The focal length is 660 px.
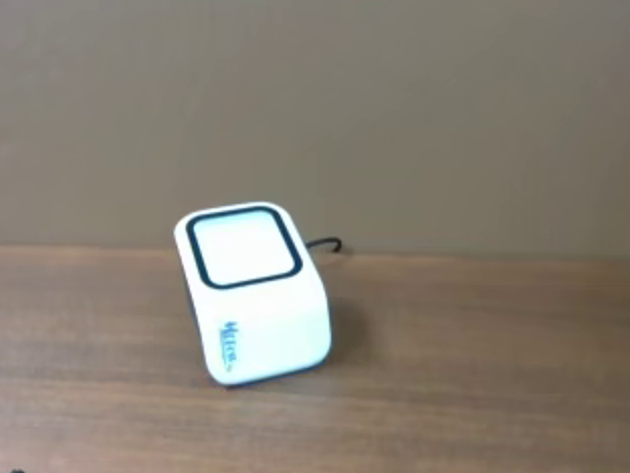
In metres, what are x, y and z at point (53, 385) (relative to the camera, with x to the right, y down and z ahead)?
(-0.184, 0.106, 0.468)

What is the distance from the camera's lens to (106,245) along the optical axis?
699 mm

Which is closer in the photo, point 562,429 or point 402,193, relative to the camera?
point 562,429

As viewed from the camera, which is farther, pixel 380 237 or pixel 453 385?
pixel 380 237

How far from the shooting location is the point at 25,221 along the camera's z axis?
70.7cm

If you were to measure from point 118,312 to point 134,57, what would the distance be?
23.1cm

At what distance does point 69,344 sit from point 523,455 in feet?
1.147

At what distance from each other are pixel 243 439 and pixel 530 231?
340 mm

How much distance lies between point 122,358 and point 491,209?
0.344 m

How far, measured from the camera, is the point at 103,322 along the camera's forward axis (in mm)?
550

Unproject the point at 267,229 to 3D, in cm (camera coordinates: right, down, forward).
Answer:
(-3.5, -0.5, 50.2)

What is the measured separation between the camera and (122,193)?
0.670m

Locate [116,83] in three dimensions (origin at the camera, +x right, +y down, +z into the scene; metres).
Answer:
(-0.183, -0.140, 0.625)

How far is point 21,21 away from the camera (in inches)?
24.41

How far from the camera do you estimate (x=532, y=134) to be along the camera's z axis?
1.851 feet

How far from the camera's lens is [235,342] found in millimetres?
440

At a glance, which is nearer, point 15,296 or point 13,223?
point 15,296

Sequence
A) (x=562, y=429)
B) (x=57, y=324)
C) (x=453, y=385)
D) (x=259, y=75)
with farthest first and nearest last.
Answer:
(x=259, y=75) > (x=57, y=324) > (x=453, y=385) > (x=562, y=429)

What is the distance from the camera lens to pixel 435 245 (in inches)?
24.53

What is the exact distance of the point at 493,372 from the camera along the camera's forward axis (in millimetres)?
443

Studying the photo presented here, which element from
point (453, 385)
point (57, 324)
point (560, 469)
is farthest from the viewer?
point (57, 324)

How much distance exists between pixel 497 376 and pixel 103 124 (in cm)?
43.6

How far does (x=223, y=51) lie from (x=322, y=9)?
0.097 meters
